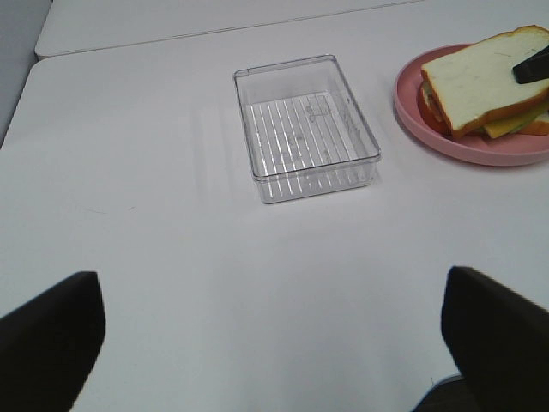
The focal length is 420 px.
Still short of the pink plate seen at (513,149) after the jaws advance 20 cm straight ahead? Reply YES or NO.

YES

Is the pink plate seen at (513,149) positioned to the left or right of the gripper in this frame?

right

